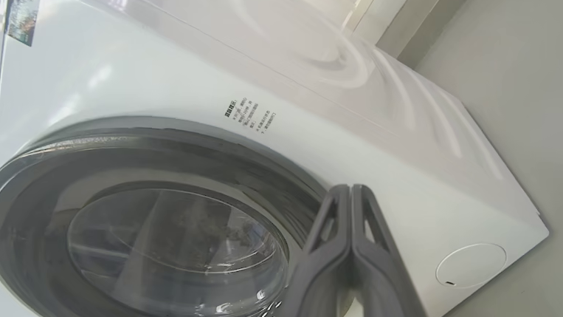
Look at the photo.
the point at x=542, y=6 camera depth:
0.709m
the point at x=226, y=305 camera depth:
0.611m
the point at x=412, y=57 camera depth:
1.114m
the point at x=120, y=99 camera depth:
0.387m
